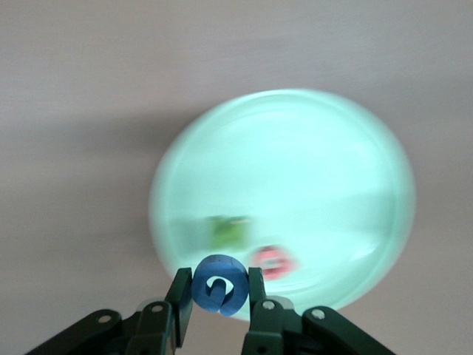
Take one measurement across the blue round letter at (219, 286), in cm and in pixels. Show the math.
Actual size ≈ 3.0 cm
Opposite edges: (213, 312), (228, 256)
Apparent size = √((228 − 213)² + (312 − 256)²) = 58 px
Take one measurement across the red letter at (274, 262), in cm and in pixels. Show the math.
Actual size ≈ 3.3 cm
Opposite edges: (261, 247), (283, 274)
Apparent size = √((283 − 261)² + (274 − 247)²) = 35 px
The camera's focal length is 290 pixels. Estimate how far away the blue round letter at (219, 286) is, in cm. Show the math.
Distance from the camera = focal length × actual size ÷ apparent size = 290 × 3.0 ÷ 58 = 15.0 cm
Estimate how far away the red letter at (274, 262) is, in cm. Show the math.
Distance from the camera = focal length × actual size ÷ apparent size = 290 × 3.3 ÷ 35 = 27.3 cm
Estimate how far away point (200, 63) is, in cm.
22.0
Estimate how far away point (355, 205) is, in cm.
24.6
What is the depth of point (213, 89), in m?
0.225
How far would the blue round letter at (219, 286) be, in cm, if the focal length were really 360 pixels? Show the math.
Distance from the camera = focal length × actual size ÷ apparent size = 360 × 3.0 ÷ 58 = 18.6 cm
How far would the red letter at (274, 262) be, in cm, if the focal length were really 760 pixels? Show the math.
Distance from the camera = focal length × actual size ÷ apparent size = 760 × 3.3 ÷ 35 = 71.7 cm
